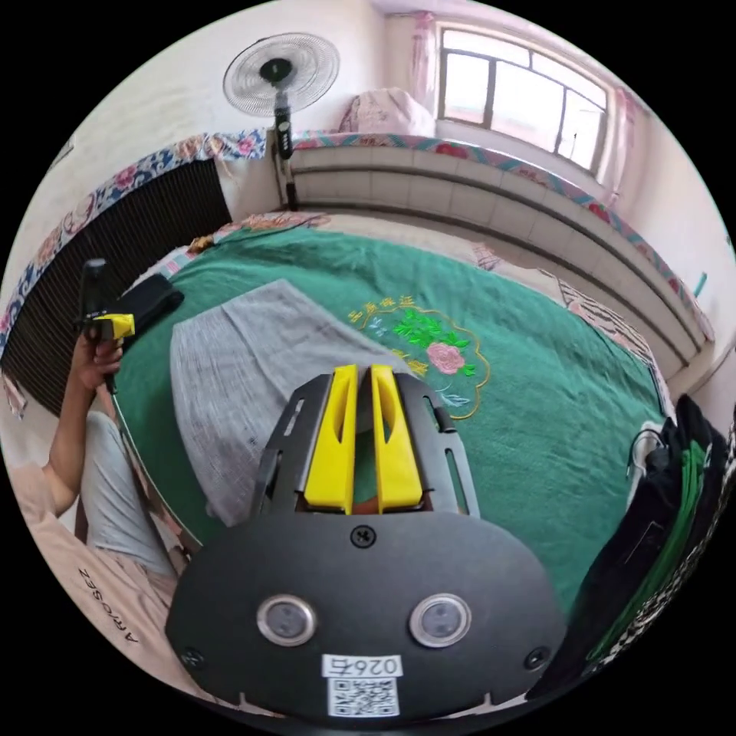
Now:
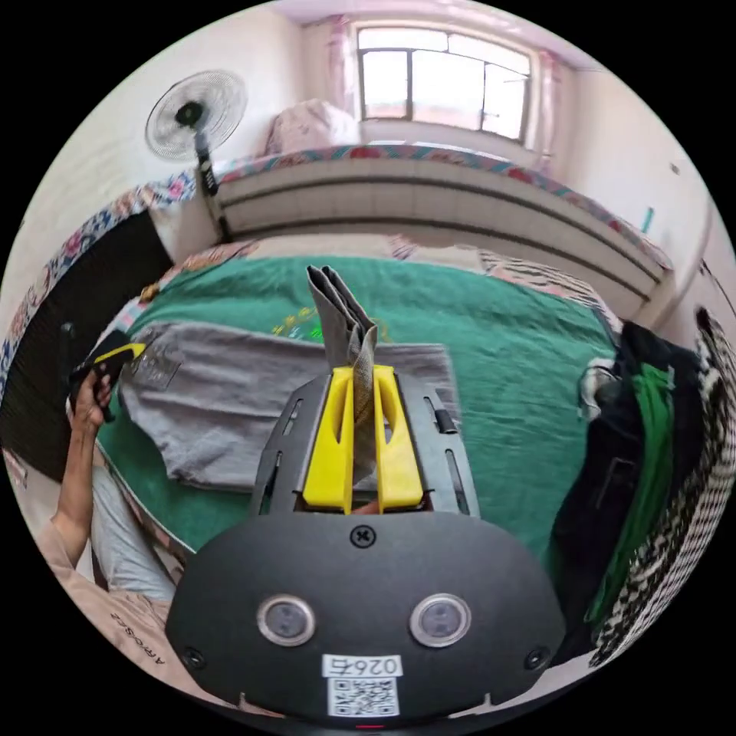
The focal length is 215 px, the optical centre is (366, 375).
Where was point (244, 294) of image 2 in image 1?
[313, 266]
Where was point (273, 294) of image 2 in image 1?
[349, 274]
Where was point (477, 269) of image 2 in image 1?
[559, 300]
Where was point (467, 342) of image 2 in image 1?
[553, 378]
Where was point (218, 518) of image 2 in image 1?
hidden
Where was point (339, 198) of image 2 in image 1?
[416, 190]
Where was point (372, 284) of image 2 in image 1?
[462, 290]
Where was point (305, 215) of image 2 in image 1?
[377, 201]
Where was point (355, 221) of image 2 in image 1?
[428, 218]
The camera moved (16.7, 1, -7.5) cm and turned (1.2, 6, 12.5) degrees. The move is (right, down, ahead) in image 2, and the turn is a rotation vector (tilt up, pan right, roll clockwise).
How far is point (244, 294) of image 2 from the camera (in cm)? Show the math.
In image 1: (313, 266)
Lens distortion: too large to triangulate
Depth by eye: about 81.4 cm
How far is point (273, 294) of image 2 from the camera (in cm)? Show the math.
In image 1: (349, 274)
Lens distortion: too large to triangulate
Depth by eye: about 78.4 cm
